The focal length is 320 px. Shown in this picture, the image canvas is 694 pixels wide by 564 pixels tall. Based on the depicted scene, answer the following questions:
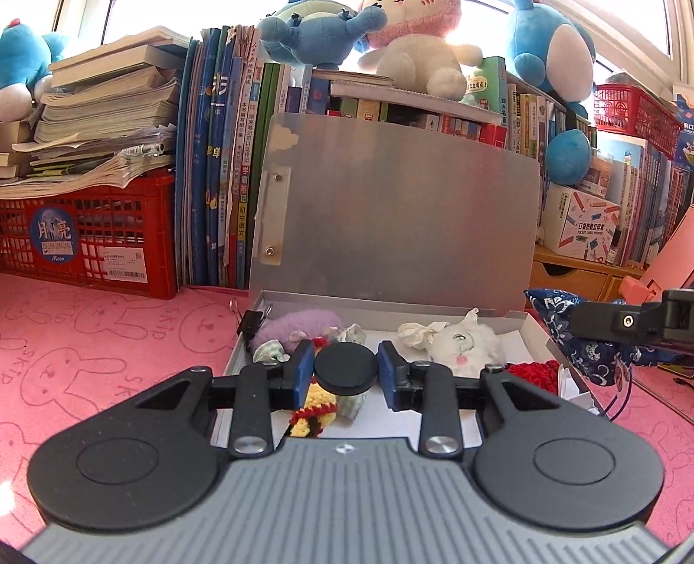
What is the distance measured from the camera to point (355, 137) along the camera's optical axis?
31.5 cm

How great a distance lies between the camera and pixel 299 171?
1.026 feet

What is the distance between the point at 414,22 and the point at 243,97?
0.253 meters

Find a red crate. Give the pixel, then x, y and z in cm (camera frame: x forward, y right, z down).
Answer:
[87, 239], at (29.1, -30.6, -4.0)

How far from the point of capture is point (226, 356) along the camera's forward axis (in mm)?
260

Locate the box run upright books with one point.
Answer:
(221, 174)

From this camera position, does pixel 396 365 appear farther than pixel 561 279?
No

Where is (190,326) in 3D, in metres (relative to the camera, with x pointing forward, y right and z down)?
(0.288, -0.153, 0.052)

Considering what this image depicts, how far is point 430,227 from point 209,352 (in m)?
0.249

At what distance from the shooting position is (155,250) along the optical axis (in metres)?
0.304

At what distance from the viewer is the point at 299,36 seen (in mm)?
297

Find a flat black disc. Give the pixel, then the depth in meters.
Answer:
(345,374), 0.133 meters

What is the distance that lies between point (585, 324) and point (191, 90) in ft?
1.210

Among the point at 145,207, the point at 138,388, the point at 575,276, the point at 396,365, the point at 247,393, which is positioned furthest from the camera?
the point at 575,276

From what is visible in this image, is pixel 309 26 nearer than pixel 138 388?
No

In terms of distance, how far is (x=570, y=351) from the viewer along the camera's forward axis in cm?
14.8

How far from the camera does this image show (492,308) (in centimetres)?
34.3

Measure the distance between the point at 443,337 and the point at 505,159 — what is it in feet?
0.719

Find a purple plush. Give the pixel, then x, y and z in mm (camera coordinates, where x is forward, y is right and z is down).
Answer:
(299,326), at (237, -35, 40)

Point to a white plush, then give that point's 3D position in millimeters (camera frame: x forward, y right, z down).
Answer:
[456, 345], at (253, 90, 60)

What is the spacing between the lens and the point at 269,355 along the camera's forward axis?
0.715 ft

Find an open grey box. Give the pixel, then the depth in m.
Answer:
(460, 309), 0.325 m

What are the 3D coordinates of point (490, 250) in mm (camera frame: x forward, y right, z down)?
(338, 161, -25)
